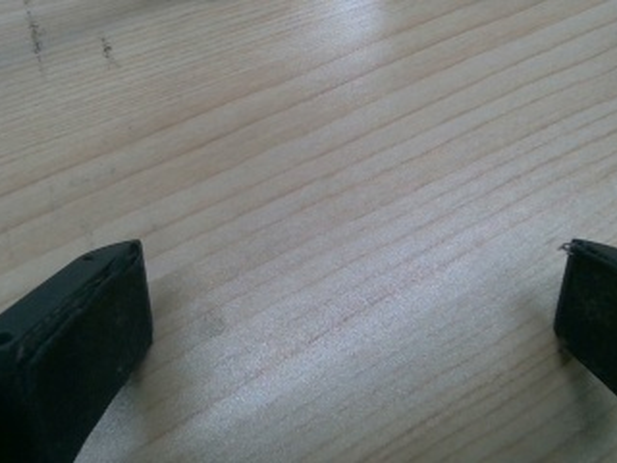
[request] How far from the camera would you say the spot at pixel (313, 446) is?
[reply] 3.5 in.
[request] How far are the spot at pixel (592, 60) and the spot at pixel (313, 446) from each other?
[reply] 5.8 in.
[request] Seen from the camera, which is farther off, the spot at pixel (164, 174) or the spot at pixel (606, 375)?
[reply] The spot at pixel (164, 174).
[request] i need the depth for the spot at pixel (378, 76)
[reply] 5.3 in.
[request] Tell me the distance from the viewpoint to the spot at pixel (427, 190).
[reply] 4.5 in.
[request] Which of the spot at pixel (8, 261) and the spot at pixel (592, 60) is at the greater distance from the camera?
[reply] The spot at pixel (592, 60).
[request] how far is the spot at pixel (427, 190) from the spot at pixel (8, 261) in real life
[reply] 4.4 in.
